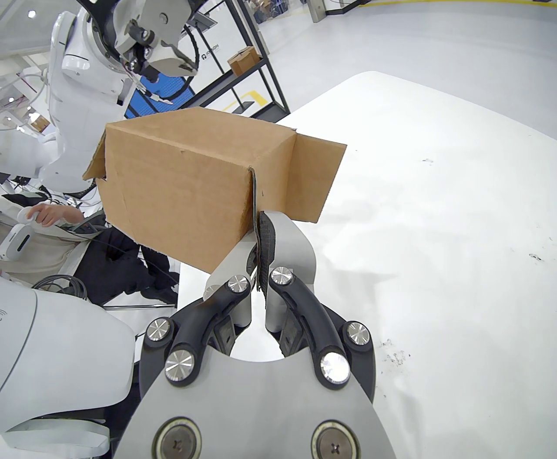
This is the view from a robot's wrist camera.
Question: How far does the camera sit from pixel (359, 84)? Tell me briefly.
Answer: Maybe 50.8 cm.

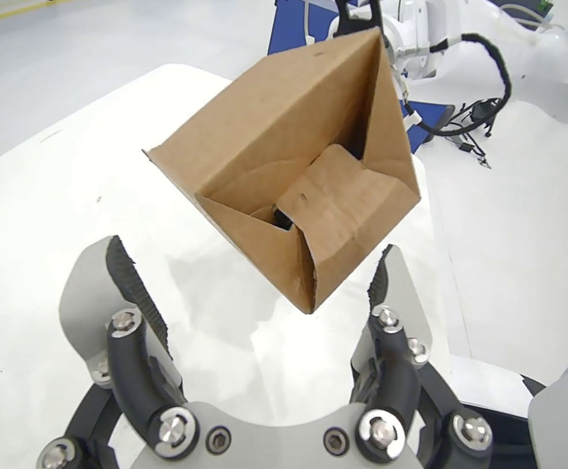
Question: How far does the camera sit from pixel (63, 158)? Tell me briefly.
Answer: Maybe 34.7 cm.

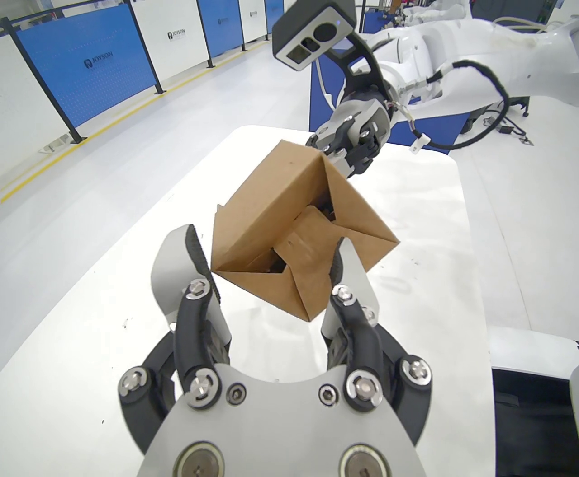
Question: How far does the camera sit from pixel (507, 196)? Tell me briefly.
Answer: Maybe 141.1 cm.

